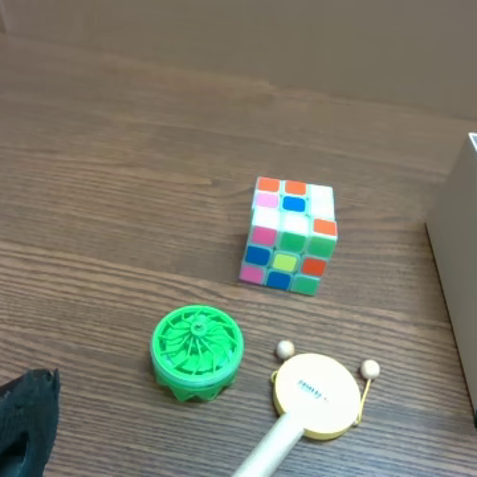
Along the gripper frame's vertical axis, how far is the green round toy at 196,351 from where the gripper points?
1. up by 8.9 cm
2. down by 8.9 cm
2.
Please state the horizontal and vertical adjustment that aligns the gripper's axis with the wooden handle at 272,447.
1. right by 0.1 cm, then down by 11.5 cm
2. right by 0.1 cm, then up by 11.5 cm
1.
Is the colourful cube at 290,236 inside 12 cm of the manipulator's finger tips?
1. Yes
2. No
2.
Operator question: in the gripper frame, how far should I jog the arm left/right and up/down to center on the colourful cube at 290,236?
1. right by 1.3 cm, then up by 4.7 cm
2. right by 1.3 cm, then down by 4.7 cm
2.
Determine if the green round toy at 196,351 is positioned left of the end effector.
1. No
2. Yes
2.
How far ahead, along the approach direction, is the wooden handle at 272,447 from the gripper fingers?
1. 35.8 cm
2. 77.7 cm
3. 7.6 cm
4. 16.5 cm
3.
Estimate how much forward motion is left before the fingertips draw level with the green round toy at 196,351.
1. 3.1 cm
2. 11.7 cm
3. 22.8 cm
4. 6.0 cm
2.
